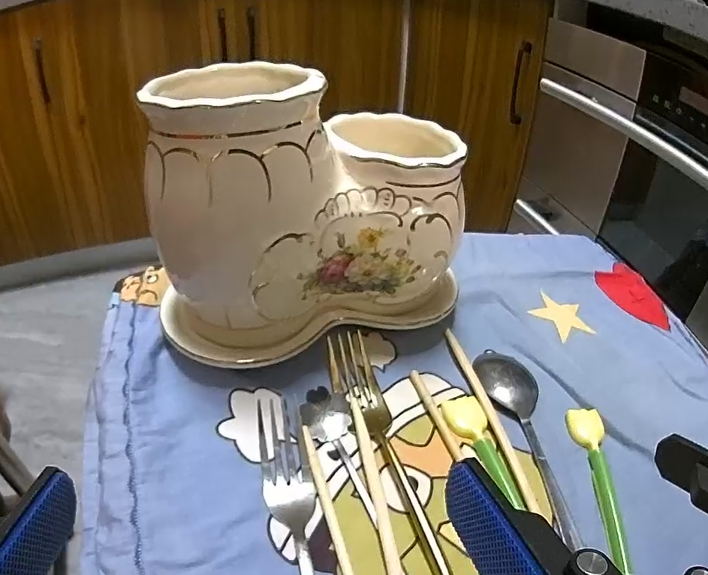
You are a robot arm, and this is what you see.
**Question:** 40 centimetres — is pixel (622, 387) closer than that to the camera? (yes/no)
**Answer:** Yes.

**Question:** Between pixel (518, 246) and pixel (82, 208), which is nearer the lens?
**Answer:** pixel (518, 246)

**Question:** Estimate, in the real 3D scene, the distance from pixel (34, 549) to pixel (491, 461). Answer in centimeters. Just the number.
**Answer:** 20.7

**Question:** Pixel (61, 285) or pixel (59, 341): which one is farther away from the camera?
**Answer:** pixel (61, 285)

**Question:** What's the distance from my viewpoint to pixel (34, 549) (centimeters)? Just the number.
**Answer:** 6.6

